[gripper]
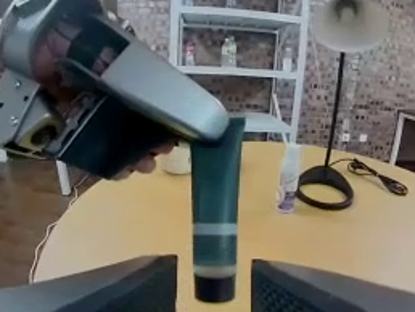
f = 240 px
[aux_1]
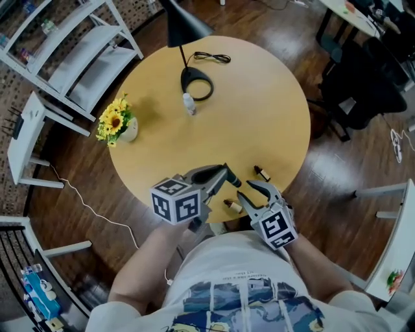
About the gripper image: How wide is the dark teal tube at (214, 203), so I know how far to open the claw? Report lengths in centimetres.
Approximately 2.5 centimeters.
